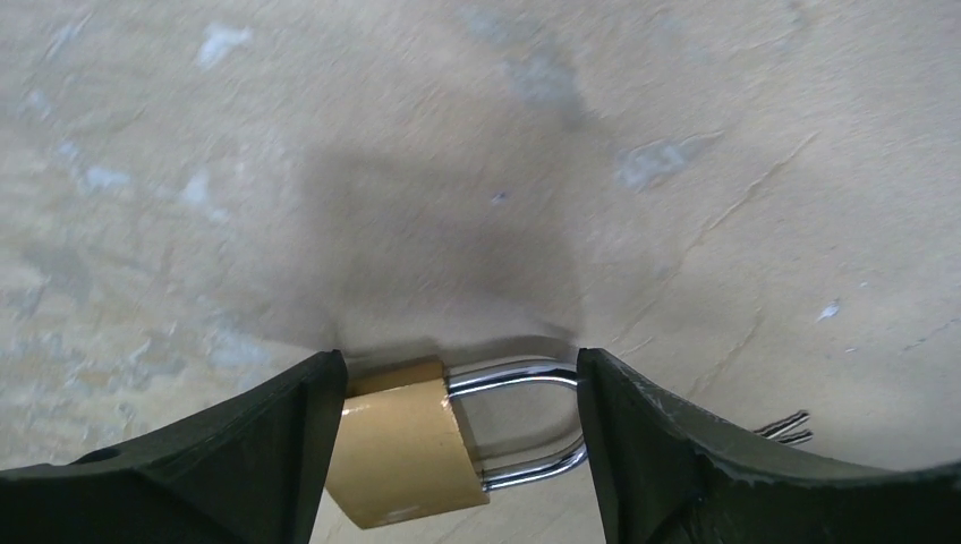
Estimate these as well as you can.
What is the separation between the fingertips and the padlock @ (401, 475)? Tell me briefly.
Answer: Estimated at 5.2 cm.
